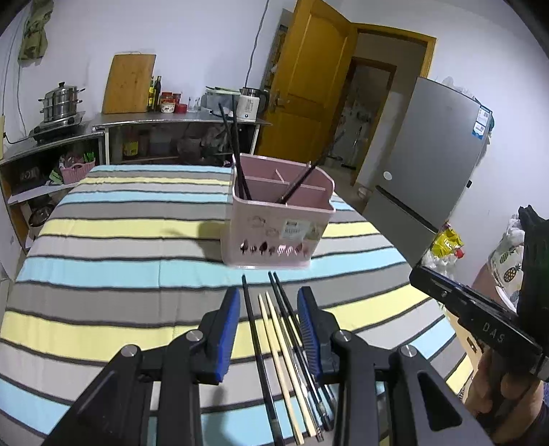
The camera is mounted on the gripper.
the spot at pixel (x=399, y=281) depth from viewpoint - 37.8 centimeters
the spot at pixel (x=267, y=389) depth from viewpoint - 18.3 centimeters
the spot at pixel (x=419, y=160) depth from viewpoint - 101.1 centimeters
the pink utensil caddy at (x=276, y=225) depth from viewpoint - 29.7 centimeters
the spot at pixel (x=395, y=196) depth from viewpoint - 117.1 centimeters
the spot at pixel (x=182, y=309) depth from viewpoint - 23.5 centimeters
